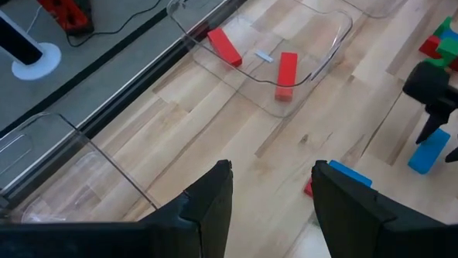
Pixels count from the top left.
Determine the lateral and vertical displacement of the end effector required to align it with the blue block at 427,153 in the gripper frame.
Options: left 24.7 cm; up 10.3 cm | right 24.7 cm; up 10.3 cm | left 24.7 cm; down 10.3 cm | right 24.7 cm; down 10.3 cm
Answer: right 24.7 cm; down 10.3 cm
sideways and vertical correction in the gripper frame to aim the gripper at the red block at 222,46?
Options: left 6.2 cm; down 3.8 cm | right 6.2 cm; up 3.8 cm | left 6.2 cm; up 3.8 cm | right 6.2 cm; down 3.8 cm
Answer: left 6.2 cm; up 3.8 cm
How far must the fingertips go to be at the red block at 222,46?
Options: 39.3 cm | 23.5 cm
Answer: 39.3 cm
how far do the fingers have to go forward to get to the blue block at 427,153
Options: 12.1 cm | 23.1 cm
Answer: 23.1 cm
